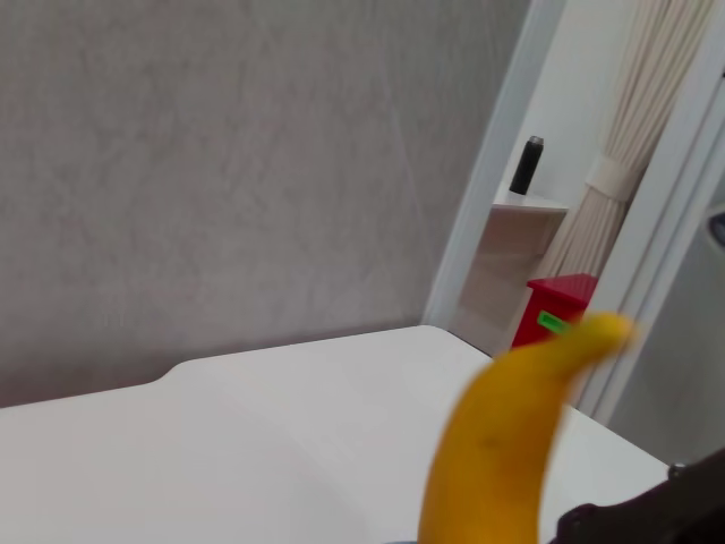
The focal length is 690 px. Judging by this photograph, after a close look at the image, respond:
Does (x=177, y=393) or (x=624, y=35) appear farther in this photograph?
(x=624, y=35)

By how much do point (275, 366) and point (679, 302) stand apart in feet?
3.117

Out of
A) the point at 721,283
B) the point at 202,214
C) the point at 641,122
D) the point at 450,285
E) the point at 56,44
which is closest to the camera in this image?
the point at 56,44

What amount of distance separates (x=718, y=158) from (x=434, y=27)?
79.9 centimetres

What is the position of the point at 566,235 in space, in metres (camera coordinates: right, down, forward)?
(0.685, -0.129, 2.240)

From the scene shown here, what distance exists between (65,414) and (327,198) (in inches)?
11.86

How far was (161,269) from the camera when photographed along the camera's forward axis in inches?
21.44

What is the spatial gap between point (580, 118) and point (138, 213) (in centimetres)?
195.1

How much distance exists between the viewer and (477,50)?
2.374 feet

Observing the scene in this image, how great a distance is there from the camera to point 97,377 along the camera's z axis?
55.5 cm

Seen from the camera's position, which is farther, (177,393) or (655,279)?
(655,279)

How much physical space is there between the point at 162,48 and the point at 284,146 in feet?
0.485

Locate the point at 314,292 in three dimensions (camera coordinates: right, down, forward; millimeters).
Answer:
(-41, 18, 701)

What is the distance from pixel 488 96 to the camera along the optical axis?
2.558ft

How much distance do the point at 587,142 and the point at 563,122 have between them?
108 millimetres

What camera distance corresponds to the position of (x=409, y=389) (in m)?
0.673

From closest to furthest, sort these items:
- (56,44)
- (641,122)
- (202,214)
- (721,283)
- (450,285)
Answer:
1. (56,44)
2. (202,214)
3. (450,285)
4. (721,283)
5. (641,122)

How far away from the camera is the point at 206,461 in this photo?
1.524 ft

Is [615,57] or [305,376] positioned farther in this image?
[615,57]

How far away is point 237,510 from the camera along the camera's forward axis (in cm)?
42.9

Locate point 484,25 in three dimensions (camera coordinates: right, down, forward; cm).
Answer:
(13.2, -25.6, 71.3)

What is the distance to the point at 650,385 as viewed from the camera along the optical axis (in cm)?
133.7

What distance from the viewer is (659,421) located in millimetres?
1344
